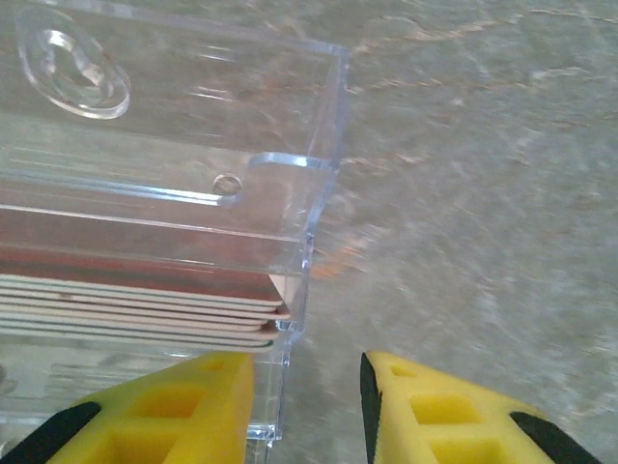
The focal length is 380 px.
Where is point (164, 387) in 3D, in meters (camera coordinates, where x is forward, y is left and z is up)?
(0.073, 0.027, -0.030)

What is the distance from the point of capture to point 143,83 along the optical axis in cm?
16.5

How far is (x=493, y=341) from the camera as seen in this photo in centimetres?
15.9

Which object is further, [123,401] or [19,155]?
[19,155]

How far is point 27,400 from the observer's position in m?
0.131

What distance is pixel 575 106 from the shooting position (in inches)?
7.92

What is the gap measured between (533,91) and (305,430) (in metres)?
0.200

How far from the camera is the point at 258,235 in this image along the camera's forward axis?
158 millimetres

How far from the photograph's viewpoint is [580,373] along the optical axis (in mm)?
162

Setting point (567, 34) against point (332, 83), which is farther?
point (567, 34)

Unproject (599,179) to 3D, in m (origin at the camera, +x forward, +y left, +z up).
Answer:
(0.191, -0.150, 0.027)

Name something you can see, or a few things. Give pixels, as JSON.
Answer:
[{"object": "clear acrylic case", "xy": [291, 164]}]

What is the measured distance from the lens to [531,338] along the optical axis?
0.532 feet

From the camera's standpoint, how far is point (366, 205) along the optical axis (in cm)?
16.6

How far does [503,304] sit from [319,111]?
11.8cm

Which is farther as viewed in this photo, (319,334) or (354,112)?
(354,112)

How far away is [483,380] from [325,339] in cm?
6.8

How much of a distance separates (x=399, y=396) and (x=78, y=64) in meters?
0.181
